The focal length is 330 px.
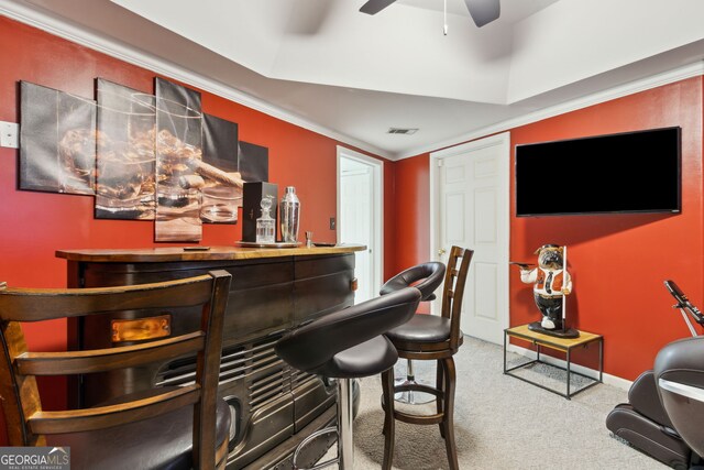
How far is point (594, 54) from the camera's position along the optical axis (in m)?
2.40

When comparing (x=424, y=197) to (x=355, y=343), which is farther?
(x=424, y=197)

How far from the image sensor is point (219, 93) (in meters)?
2.60

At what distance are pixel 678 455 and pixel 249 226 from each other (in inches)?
98.8

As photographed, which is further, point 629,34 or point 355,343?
point 629,34

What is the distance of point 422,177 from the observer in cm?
444

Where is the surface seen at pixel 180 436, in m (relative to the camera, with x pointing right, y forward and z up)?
(-0.40, 0.76, -0.47)

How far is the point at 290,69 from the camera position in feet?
8.18

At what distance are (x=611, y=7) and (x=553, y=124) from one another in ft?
3.18

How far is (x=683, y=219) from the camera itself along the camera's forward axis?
2.33 m

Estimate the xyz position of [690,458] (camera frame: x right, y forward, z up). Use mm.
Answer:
(1676, 1610, -1106)

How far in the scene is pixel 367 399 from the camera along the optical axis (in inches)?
94.0

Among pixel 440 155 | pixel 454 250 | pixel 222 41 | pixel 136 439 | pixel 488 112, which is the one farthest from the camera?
pixel 440 155

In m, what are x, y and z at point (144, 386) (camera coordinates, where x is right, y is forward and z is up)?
(-0.71, 1.12, -0.52)

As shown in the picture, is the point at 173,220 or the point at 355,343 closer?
the point at 355,343

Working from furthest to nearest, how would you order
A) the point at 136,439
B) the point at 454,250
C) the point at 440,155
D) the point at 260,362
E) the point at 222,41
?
the point at 440,155
the point at 222,41
the point at 454,250
the point at 260,362
the point at 136,439

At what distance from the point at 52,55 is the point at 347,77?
181cm

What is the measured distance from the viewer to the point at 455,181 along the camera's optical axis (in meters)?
4.08

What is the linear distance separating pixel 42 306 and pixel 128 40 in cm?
209

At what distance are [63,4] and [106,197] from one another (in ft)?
3.26

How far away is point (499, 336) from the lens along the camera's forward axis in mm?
3598

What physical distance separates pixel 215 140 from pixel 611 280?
3.40 metres

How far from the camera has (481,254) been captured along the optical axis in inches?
149
